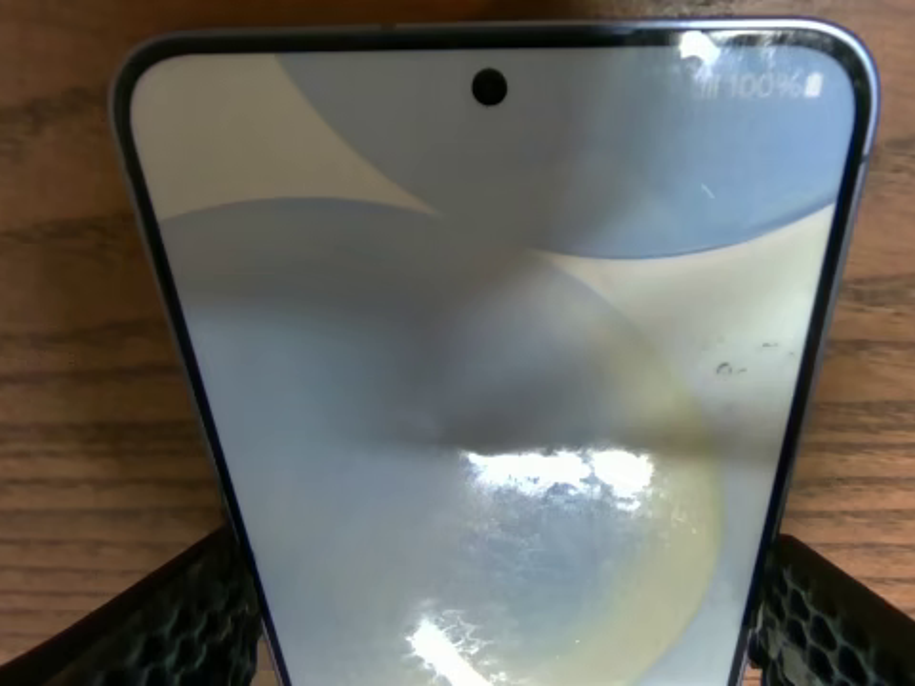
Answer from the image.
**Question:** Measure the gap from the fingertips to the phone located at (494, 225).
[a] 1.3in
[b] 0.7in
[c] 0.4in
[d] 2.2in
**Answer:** d

